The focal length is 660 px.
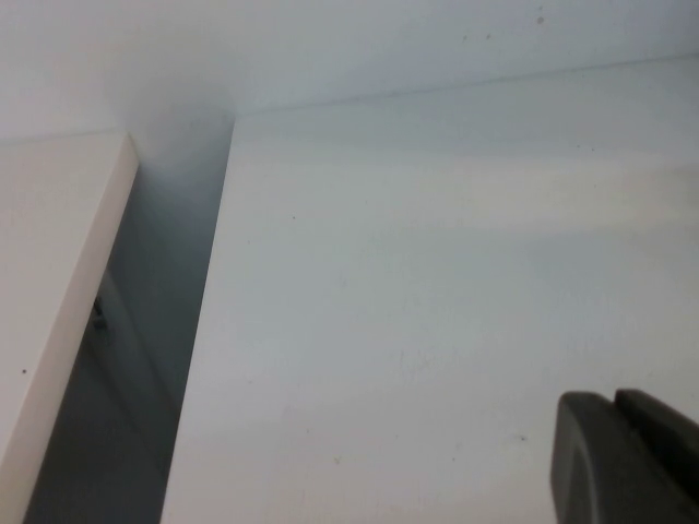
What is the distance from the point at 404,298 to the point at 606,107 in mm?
260

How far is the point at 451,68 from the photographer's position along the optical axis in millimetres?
568

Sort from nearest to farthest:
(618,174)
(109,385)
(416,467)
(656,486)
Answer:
(656,486) < (416,467) < (618,174) < (109,385)

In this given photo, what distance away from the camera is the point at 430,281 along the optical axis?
38.7 cm

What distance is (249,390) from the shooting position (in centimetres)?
33.9

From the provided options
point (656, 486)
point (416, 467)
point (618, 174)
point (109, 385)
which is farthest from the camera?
point (109, 385)

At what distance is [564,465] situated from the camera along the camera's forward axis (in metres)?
0.108

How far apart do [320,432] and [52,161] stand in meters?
0.370

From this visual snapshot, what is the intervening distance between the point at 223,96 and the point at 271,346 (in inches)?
11.25

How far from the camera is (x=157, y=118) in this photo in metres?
0.571

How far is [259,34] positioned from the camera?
1.748ft

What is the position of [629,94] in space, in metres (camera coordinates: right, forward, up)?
(0.225, 0.528, 0.140)

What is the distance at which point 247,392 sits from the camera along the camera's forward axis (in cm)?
33.8

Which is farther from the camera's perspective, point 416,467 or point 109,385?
point 109,385

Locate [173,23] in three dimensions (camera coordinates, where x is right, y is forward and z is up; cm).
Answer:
(-13.5, 52.1, 19.4)

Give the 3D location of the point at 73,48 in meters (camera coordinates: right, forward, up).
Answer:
(-0.215, 0.527, 0.176)

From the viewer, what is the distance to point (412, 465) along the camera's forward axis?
295mm

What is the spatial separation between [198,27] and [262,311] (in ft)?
0.876

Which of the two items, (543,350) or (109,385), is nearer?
(543,350)

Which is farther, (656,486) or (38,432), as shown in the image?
(38,432)

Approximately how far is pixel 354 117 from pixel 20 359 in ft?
1.038

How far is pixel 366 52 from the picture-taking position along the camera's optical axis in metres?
0.552

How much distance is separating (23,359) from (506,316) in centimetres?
27.0
